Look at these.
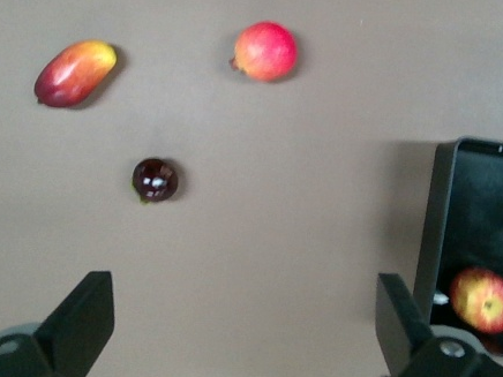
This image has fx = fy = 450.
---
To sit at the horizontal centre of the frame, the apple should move left.
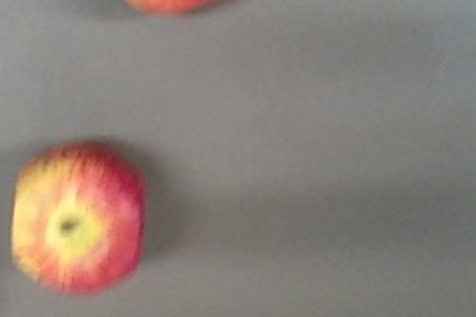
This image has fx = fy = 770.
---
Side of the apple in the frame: left.
